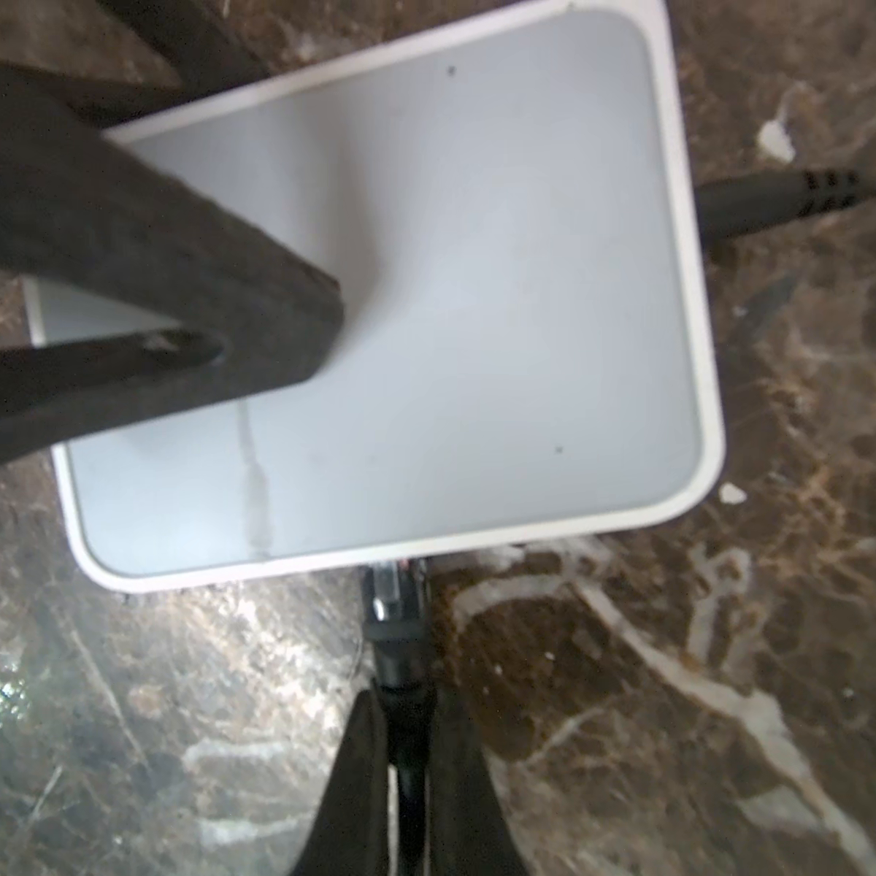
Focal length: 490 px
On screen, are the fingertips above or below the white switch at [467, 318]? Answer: The fingertips appear below the white switch at [467, 318] in the image.
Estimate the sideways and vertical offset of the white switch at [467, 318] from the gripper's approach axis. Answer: The sideways and vertical offset from the gripper's axis to the white switch at [467, 318] is 1.0 cm right and 6.8 cm up.
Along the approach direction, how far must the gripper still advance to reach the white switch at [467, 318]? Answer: Along the tool axis, the white switch at [467, 318] sits beyond the tool tip by 1.2 cm.
